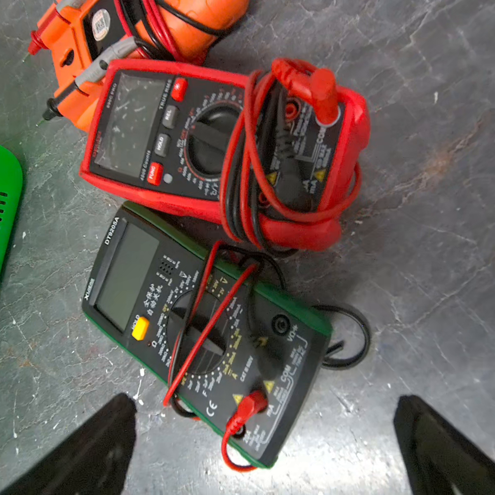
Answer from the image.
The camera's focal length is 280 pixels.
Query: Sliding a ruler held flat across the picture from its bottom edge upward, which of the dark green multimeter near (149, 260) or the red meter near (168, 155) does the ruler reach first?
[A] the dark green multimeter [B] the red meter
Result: A
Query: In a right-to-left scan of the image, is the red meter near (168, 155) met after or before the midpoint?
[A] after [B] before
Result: A
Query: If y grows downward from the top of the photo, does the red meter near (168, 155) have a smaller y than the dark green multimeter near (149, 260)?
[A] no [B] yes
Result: B
